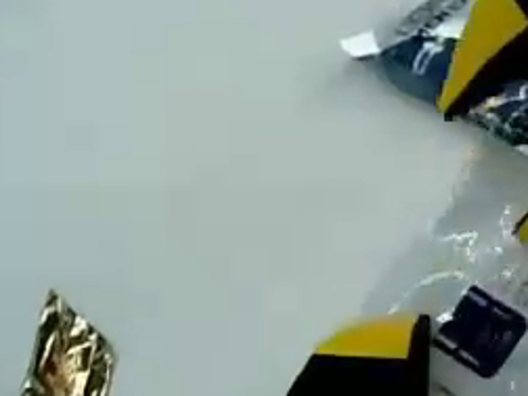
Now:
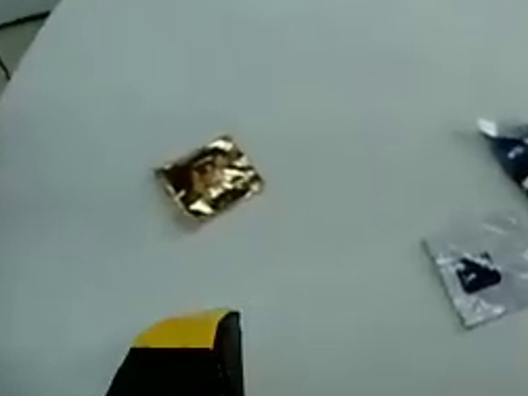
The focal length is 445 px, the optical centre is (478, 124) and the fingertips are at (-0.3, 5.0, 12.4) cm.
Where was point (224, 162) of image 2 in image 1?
[64, 339]
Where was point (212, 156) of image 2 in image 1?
[51, 335]
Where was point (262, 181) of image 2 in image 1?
[109, 343]
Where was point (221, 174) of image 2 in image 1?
[69, 361]
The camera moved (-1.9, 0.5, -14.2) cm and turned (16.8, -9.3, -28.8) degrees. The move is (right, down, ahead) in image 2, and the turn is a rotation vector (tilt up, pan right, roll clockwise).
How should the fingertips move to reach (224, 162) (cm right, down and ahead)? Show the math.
Match in image 1: (64, 339)
Lens distortion: too large to triangulate
Estimated depth: about 26.3 cm
Right of the camera: about -17.2 cm
Down from the camera: about 2.6 cm
From the fingertips = (right, down, depth) - fingertips = (-17.2, 2.6, 26.3) - (-0.3, 5.0, 12.4) = (-16.9, -2.4, 13.9) cm
Is that point where the fingertips would close? no
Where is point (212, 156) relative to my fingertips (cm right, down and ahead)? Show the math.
Match in image 1: (51, 335)
Lens distortion: too large to triangulate
Estimated depth: about 26.5 cm
Right of the camera: about -18.3 cm
Down from the camera: about 2.2 cm
From the fingertips = (right, down, depth) - fingertips = (-18.3, 2.2, 26.5) - (-0.3, 5.0, 12.4) = (-18.0, -2.8, 14.1) cm
Is that point where the fingertips would close? no
